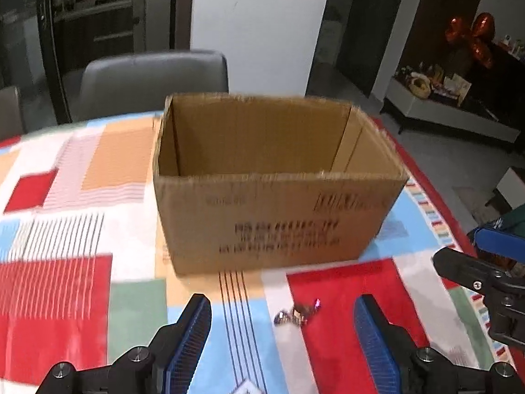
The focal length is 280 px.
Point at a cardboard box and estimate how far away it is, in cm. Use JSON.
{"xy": [261, 182], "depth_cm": 21.7}
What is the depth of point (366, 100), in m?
2.55
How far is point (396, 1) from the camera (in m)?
1.84
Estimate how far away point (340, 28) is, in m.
2.73
